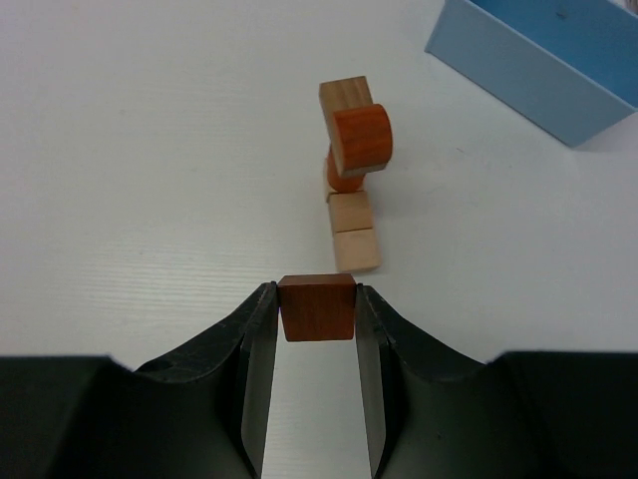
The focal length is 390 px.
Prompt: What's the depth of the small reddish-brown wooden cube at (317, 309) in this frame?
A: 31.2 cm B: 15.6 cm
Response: B

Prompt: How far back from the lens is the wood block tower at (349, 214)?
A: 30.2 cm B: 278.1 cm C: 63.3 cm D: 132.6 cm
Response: A

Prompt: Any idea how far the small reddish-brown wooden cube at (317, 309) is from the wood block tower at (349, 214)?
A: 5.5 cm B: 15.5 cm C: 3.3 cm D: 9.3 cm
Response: B

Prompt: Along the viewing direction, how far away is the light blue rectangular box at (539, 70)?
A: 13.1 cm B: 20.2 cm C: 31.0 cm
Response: C

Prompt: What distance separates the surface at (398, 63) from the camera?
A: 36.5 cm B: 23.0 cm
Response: A

